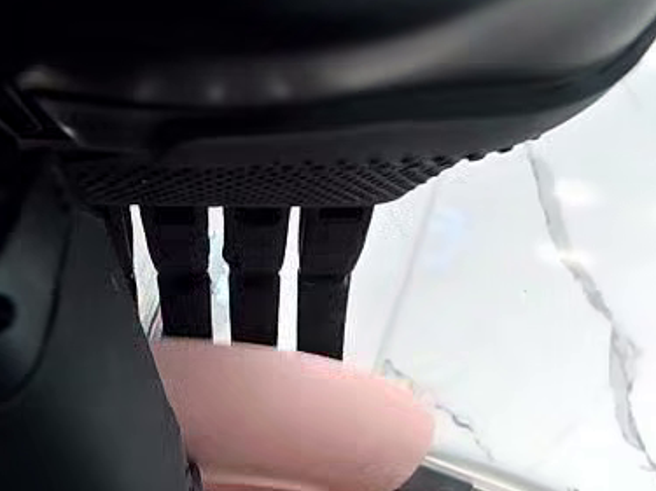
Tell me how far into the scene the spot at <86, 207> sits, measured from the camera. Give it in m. It's roughly 0.061 metres from the lens.
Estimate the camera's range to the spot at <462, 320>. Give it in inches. Roughly 18.7 inches.
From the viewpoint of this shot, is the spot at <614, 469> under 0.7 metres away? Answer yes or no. yes
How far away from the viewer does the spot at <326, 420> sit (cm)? Around 10.2 centimetres.
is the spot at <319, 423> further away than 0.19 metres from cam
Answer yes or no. no
